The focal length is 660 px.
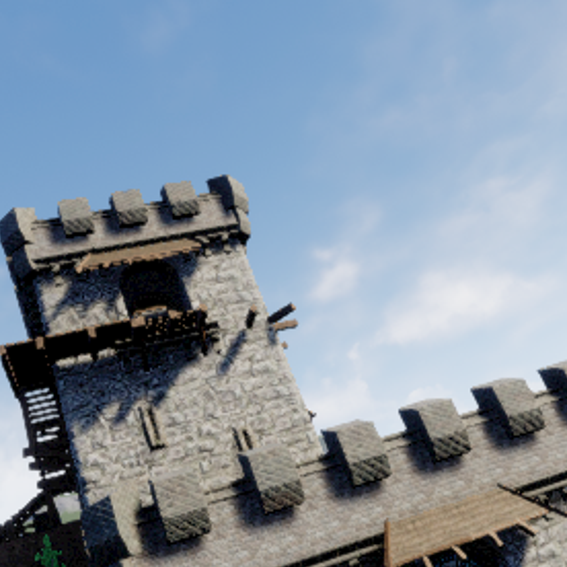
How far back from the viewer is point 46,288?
28.6 meters

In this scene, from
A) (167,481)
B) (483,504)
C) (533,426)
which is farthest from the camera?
(533,426)

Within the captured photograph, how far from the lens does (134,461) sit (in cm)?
2519

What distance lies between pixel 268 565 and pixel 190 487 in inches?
126

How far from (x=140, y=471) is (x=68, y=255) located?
10.4 meters

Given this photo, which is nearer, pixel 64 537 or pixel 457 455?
pixel 457 455

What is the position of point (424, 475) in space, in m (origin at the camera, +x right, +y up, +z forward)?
(4.48, -6.33, 21.21)

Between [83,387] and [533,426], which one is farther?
[83,387]

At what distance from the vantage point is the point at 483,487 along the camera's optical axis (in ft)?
70.2

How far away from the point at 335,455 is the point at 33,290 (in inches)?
642

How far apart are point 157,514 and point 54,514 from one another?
14841 millimetres

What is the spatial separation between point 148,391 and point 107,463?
346cm

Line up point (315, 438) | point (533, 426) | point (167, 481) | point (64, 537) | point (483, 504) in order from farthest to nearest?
point (64, 537), point (315, 438), point (533, 426), point (483, 504), point (167, 481)

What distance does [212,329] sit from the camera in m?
28.7

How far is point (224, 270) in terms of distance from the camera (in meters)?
31.1

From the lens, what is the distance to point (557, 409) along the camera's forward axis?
931 inches

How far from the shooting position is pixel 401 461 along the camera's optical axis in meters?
21.3

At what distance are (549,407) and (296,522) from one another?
33.6 ft

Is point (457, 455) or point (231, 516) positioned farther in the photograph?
point (457, 455)

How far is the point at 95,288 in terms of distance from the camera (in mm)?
29077

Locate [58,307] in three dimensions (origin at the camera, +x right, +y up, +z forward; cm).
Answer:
(-995, -116, 2820)

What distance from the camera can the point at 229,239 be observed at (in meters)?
32.1

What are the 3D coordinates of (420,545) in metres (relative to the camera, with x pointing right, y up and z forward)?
(4.00, -7.89, 19.31)
